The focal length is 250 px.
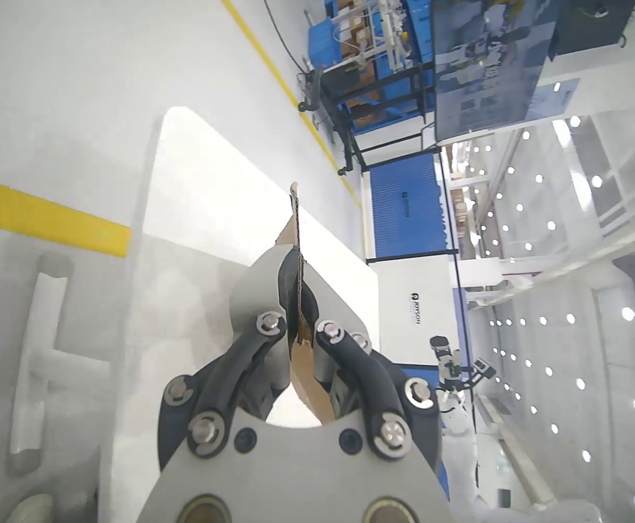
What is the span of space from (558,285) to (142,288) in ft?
19.325

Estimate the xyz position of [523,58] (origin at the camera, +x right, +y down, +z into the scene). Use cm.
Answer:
(176.7, -173.4, 203.8)

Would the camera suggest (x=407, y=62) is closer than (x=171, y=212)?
No

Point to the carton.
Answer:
(304, 365)

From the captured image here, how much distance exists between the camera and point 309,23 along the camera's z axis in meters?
2.467

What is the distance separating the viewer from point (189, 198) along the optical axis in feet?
0.708

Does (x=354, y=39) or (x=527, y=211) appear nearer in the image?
(x=354, y=39)

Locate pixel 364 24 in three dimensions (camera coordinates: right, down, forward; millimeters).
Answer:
(487, -2429, 2468)

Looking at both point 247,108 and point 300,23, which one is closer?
point 247,108

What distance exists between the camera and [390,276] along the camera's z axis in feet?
11.663

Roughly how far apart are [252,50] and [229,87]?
0.458 m

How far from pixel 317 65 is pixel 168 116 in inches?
112.86

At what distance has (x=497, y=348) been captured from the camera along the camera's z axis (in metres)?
5.905

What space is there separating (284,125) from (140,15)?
3.417 feet

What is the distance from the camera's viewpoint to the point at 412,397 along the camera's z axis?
0.071 meters

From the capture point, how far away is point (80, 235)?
610mm

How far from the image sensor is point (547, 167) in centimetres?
384.4

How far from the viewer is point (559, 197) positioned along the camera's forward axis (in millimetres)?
3697
